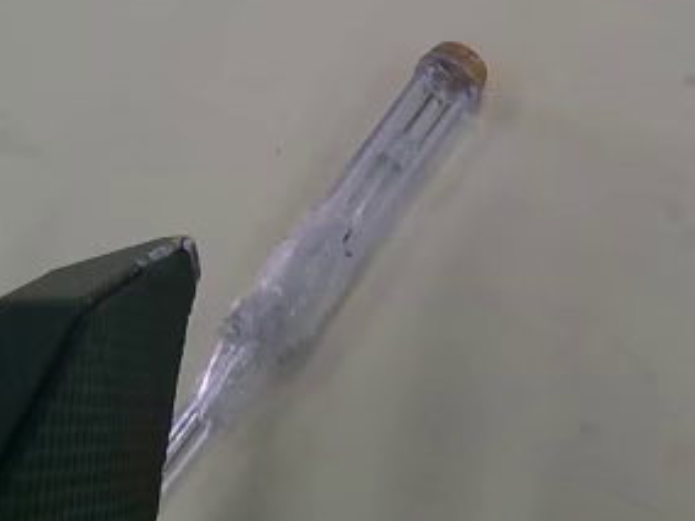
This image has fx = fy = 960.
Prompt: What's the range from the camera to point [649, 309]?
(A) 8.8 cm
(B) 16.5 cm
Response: B

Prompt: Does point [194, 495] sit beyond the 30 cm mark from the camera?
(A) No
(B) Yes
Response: A

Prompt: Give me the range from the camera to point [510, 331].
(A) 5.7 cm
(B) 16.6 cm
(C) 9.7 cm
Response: B

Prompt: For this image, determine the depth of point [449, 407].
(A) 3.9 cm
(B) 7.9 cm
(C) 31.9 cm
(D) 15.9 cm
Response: D

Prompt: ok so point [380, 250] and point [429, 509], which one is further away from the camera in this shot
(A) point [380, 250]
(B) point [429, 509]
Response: A

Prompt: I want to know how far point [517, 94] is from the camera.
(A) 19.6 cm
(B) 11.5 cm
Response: A

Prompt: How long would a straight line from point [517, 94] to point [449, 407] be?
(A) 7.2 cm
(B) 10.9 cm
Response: A

